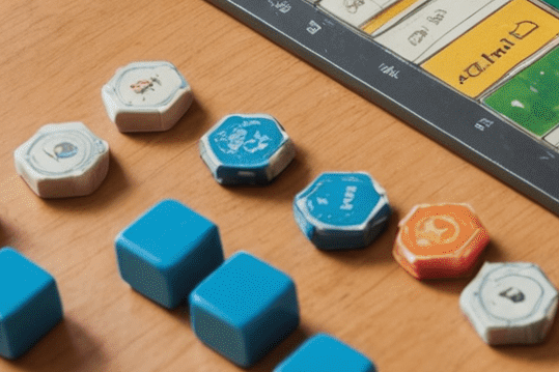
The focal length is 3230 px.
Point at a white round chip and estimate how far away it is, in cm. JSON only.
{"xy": [62, 161], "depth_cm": 82.1}
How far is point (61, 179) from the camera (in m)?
0.816
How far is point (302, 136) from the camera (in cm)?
83.7
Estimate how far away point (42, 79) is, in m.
0.848
